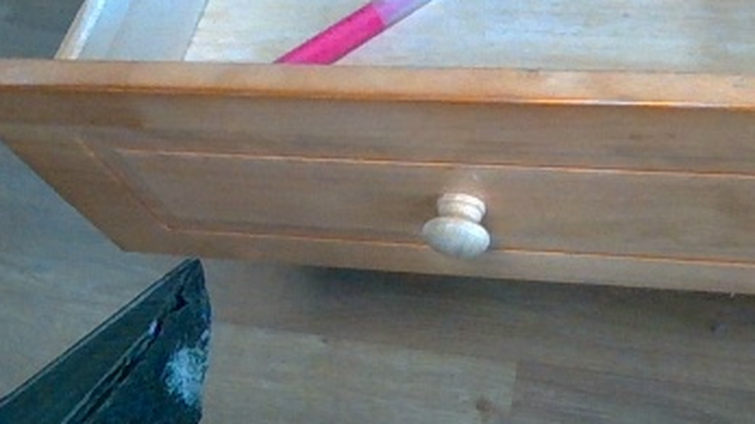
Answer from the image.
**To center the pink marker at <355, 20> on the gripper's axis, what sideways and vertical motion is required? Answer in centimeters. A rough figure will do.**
Move 7 centimeters left and 12 centimeters down.

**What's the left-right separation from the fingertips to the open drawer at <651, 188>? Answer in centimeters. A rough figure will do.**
I'd say 5 centimeters right.

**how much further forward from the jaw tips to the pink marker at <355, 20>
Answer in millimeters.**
It's 318 millimeters.

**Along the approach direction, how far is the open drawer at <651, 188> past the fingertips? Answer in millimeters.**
That'd be 173 millimeters.

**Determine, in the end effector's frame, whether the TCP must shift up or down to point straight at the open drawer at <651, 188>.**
The gripper should go down.

